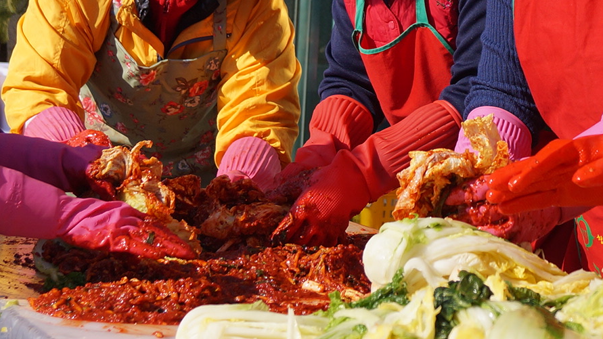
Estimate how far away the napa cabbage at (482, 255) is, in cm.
178.0
